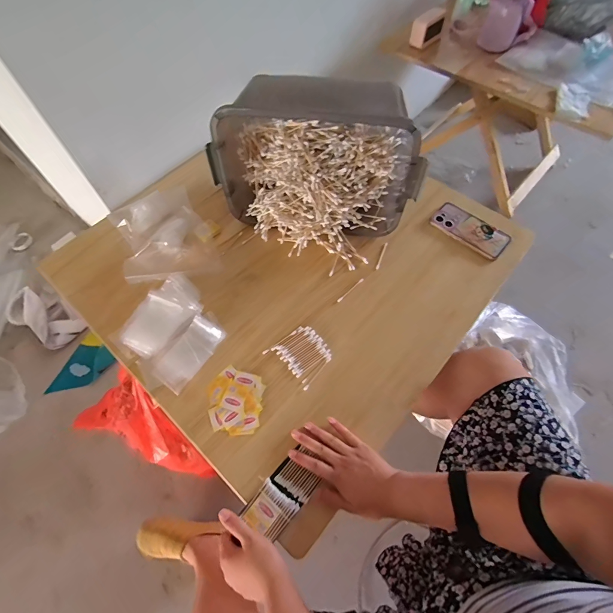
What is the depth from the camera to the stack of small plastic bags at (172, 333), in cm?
63.3
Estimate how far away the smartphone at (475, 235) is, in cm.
73.4
